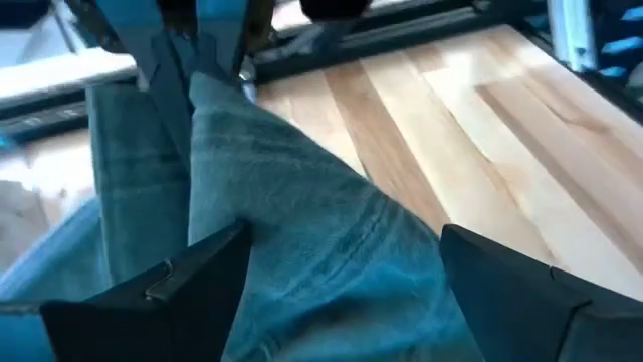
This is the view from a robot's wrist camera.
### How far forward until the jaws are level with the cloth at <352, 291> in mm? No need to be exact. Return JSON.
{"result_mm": 7}

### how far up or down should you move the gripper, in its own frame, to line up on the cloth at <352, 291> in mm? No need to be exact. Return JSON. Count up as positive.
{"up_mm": -26}

